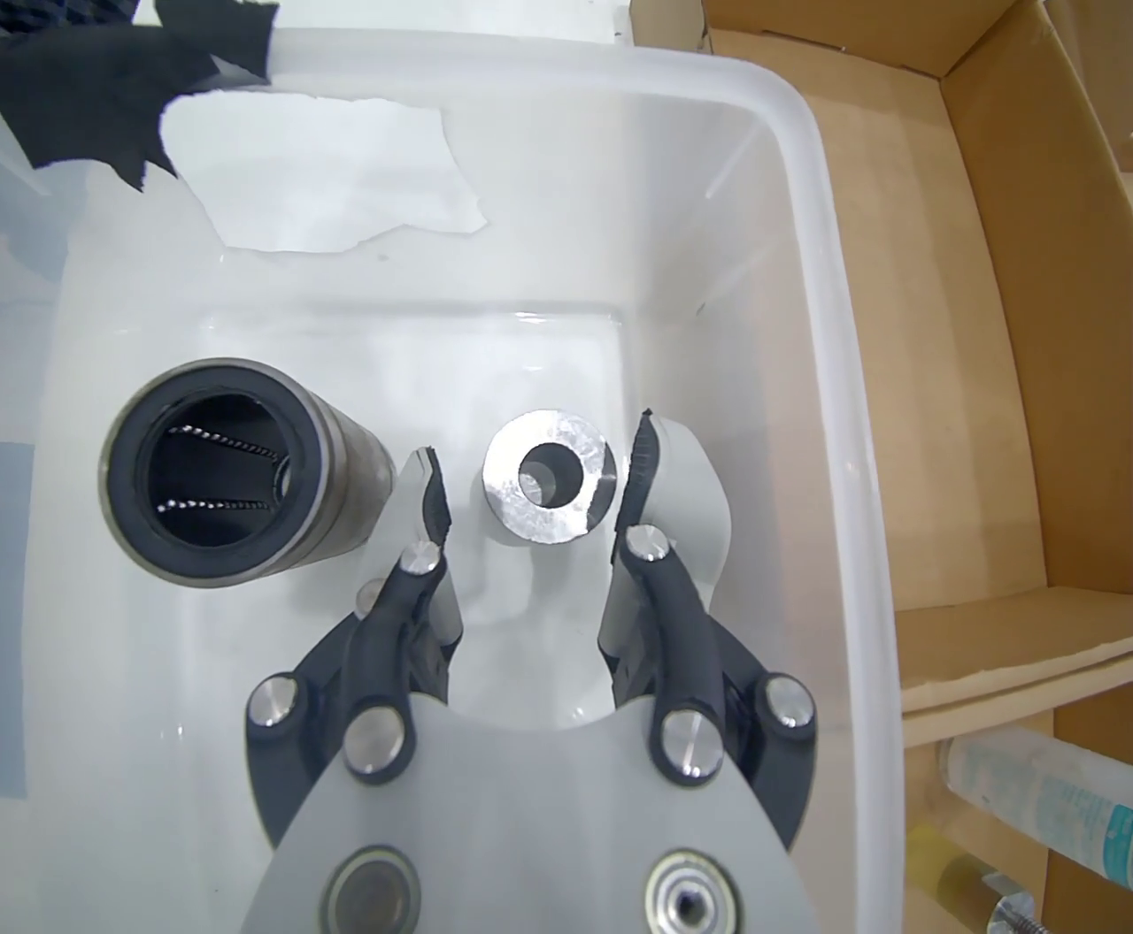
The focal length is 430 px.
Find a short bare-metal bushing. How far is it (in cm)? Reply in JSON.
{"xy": [512, 506], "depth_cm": 11.8}
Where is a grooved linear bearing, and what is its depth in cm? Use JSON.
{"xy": [236, 469], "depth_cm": 12.0}
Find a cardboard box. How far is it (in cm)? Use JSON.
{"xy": [938, 371], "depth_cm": 19.7}
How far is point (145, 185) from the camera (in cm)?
10.2
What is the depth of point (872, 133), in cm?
21.4
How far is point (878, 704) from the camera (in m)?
0.08
